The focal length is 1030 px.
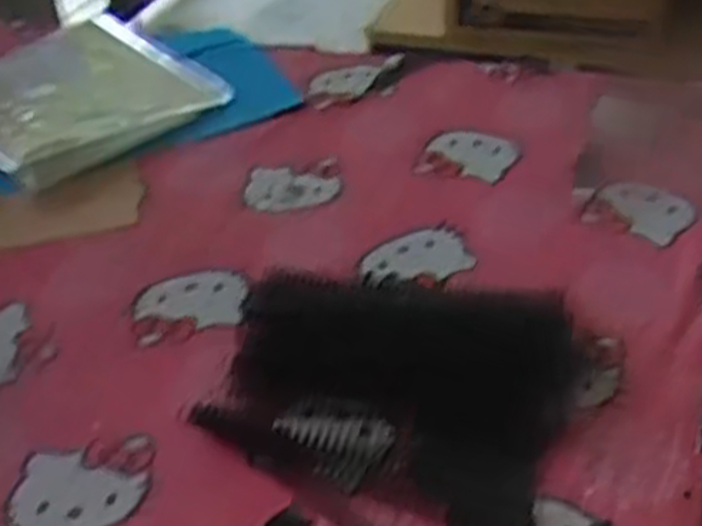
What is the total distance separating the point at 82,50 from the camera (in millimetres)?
1041

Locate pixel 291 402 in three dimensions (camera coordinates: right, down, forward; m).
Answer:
(-0.035, 0.084, 0.614)

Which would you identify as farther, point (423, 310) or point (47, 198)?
point (47, 198)

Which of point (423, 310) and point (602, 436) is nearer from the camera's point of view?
point (602, 436)

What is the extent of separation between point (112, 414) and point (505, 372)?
24.5 cm

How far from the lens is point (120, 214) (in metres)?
0.802

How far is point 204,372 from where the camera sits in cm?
63.9

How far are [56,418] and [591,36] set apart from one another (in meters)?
1.568

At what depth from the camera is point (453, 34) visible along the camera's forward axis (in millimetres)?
2062

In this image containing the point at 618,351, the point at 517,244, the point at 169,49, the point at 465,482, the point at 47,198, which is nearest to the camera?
the point at 465,482

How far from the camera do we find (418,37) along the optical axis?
6.902 ft

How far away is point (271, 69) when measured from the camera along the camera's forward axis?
97.3 centimetres

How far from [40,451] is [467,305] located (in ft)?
0.934

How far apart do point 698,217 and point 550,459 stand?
0.251 metres

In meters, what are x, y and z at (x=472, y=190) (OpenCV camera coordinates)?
(0.094, -0.056, 0.788)

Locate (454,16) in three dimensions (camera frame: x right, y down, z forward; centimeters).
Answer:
(19.7, -46.9, 196.8)

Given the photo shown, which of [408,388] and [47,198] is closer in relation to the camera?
[408,388]

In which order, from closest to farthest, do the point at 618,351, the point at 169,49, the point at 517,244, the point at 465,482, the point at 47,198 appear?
1. the point at 465,482
2. the point at 618,351
3. the point at 517,244
4. the point at 47,198
5. the point at 169,49

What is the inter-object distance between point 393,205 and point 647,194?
0.630 feet

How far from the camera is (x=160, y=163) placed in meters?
0.852

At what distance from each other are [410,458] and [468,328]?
107 mm

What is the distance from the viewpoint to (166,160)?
33.66 inches

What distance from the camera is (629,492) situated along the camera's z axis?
21.28 inches
